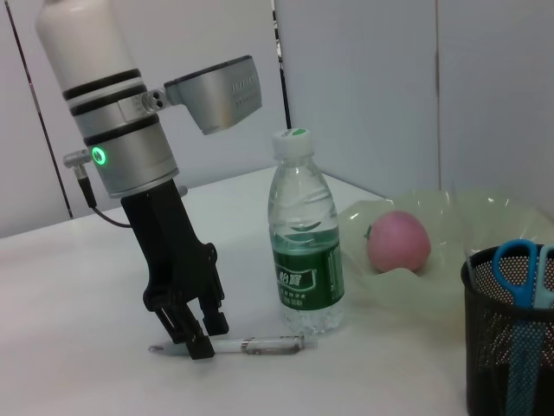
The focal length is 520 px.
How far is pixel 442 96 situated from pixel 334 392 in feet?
1.19

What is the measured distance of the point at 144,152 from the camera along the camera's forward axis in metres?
0.37

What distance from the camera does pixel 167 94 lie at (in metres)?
0.37

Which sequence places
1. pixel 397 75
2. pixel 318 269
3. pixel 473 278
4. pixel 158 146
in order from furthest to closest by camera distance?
pixel 397 75 > pixel 318 269 > pixel 158 146 > pixel 473 278

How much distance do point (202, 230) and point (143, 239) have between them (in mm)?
341

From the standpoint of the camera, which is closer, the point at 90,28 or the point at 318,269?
the point at 90,28

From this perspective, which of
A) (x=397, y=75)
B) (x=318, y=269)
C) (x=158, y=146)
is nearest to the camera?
(x=158, y=146)

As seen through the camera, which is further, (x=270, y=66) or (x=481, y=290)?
(x=270, y=66)

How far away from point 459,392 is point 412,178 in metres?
0.36

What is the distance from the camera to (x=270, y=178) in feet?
3.05

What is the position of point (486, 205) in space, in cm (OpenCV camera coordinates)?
(21.9, -0.4, 56.8)

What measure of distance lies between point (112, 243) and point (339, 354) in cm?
41.4

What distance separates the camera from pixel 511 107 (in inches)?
20.37

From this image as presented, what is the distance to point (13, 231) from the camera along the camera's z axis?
0.86 m

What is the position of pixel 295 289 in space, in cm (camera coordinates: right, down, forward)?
(1.1, 6.9, 45.1)

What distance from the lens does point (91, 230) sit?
31.04 inches

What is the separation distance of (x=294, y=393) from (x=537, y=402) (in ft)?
0.56

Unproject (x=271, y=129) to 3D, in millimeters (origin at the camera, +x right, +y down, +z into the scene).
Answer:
(-22, -148, 968)

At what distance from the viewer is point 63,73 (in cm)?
35.3

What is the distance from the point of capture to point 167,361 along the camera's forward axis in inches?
18.13

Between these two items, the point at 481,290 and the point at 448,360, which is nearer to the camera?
the point at 481,290

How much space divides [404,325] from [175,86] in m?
0.28

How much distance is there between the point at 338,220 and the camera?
1.951 feet
